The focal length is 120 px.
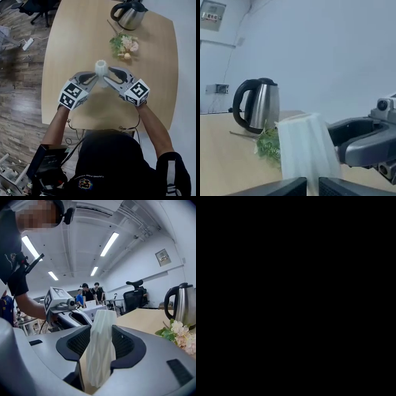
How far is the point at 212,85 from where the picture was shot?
210.3 cm

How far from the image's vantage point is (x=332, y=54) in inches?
32.18

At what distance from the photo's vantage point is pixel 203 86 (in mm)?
2008

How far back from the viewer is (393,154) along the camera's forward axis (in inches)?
3.95

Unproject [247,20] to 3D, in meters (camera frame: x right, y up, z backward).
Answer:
(-0.975, 1.535, -2.143)

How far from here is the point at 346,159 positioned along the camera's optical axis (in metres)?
0.099

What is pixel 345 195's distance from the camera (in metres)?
0.057

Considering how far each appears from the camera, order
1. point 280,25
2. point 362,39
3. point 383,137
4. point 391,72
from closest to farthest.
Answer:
point 383,137
point 391,72
point 362,39
point 280,25

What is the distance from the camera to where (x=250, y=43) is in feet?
6.162

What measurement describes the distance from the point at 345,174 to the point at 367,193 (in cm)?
31.2

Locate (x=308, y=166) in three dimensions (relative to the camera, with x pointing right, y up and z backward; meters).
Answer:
(0.010, -0.066, -0.102)

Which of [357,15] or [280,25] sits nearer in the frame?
[357,15]

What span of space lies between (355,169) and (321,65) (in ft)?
2.407

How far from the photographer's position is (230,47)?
217.1 cm

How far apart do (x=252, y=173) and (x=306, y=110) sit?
728 mm

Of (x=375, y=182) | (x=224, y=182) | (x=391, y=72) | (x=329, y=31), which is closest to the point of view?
(x=224, y=182)

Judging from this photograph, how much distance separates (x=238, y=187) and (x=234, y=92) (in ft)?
7.559

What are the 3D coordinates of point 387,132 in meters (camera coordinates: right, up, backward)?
(0.106, -0.037, -0.116)

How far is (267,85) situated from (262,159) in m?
0.280

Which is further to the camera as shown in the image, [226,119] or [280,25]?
[280,25]

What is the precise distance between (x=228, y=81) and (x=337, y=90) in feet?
7.399

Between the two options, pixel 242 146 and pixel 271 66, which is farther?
pixel 271 66

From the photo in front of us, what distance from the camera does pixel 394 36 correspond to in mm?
529
